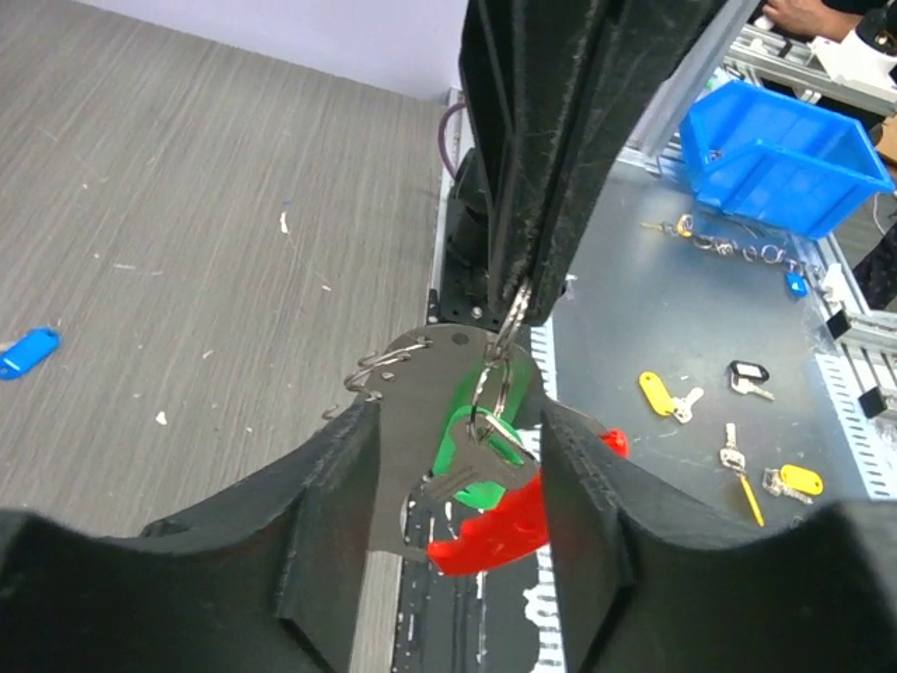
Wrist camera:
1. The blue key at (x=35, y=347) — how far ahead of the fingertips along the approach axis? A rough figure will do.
That'd be 8 inches.
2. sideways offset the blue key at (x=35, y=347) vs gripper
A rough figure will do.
Maybe 13 inches to the left.
